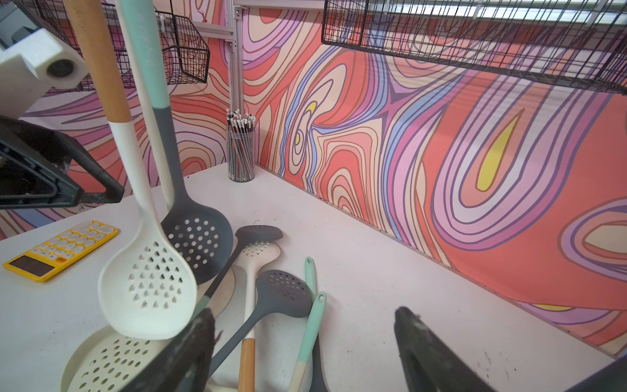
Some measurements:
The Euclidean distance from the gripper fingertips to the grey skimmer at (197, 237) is 26cm.
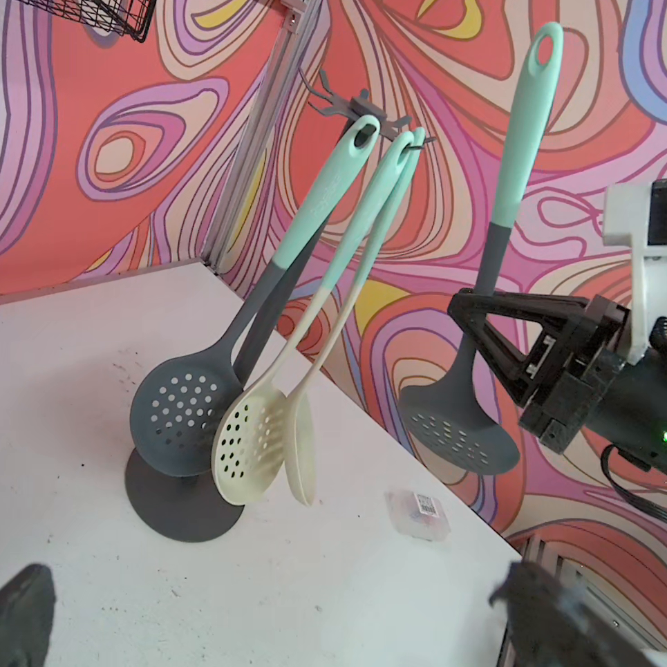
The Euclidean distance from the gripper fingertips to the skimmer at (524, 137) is 29cm.
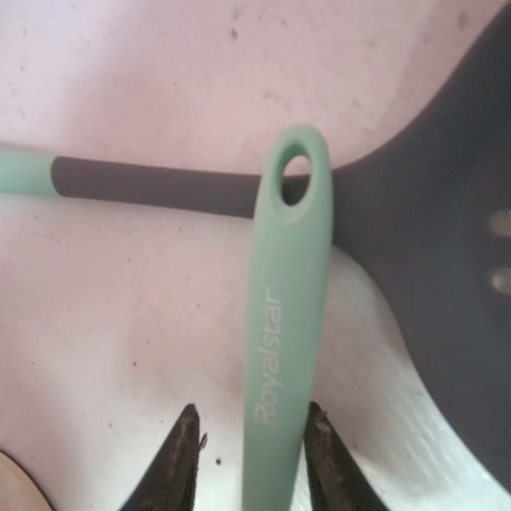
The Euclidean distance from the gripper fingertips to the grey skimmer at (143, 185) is 9cm.
